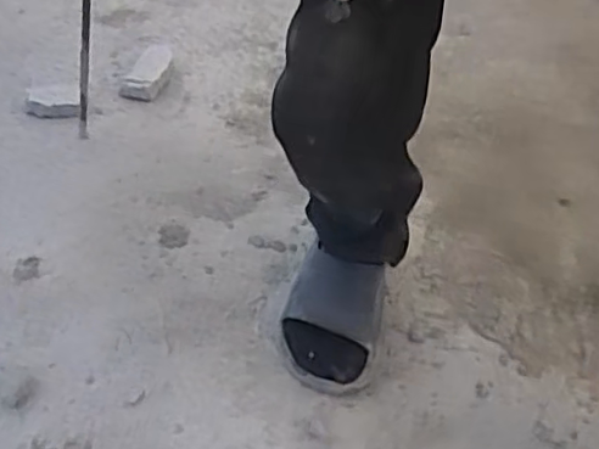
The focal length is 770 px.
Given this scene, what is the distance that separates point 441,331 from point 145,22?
0.71 m

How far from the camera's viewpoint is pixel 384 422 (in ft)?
2.64

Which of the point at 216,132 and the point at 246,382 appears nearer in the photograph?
the point at 246,382

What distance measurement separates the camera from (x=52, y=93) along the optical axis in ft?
3.59

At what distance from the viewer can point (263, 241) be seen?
93.5 cm

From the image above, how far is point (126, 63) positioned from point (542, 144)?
616mm

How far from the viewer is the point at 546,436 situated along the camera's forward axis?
791 millimetres

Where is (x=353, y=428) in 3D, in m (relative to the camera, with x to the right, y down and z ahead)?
(0.054, 0.208, 0.799)

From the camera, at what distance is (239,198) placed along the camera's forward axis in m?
0.98

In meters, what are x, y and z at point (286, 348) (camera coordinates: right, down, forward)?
(-0.015, 0.133, 0.832)

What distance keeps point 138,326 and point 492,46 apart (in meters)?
0.72

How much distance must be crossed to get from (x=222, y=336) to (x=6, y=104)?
521 millimetres

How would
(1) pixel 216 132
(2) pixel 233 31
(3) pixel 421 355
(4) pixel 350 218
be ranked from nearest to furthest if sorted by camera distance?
(4) pixel 350 218 → (3) pixel 421 355 → (1) pixel 216 132 → (2) pixel 233 31

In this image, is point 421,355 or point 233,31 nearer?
point 421,355

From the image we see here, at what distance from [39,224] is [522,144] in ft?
2.12

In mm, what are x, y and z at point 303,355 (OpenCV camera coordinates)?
(3, 135, 804)

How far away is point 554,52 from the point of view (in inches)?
48.18

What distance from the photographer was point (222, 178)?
99.9cm

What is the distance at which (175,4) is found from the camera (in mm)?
1268

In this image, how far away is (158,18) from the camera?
1239 mm

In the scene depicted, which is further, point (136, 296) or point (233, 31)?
point (233, 31)

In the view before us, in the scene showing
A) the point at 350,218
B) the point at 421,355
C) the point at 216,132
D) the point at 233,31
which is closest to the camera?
the point at 350,218

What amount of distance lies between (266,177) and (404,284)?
0.23 meters
